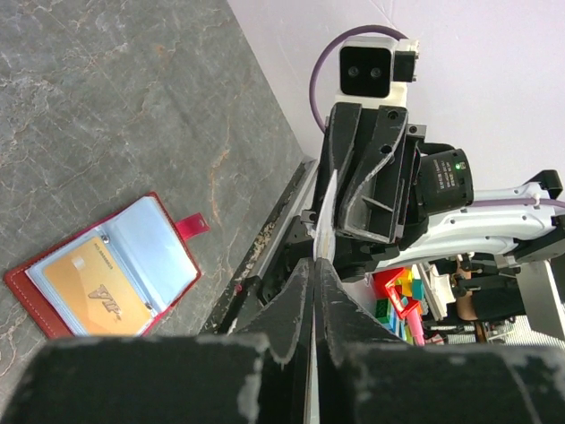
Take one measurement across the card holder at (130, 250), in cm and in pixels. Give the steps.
Real size: about 17.0 cm
Opposite edges: (37, 323), (209, 228)
Size in the image = sqrt((209 - 37)^2 + (323 - 228)^2) = 196 px
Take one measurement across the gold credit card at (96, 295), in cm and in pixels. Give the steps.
Real size: about 4.8 cm
Opposite edges: (72, 312), (124, 277)
Size in the image = sqrt((124 - 72)^2 + (312 - 277)^2) = 63 px
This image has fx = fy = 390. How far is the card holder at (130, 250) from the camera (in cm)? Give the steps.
Distance = focal length * real size / size in the image = 390 * 17.0 / 196 = 33.8 cm
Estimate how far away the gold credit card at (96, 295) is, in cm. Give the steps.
Distance = focal length * real size / size in the image = 390 * 4.8 / 63 = 29.7 cm
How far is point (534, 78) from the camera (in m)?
0.656
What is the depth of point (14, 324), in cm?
25.7
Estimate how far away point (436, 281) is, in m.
1.517
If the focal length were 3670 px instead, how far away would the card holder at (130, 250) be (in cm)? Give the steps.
Distance = focal length * real size / size in the image = 3670 * 17.0 / 196 = 318.3 cm
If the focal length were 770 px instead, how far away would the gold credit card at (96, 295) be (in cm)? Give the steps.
Distance = focal length * real size / size in the image = 770 * 4.8 / 63 = 58.7 cm
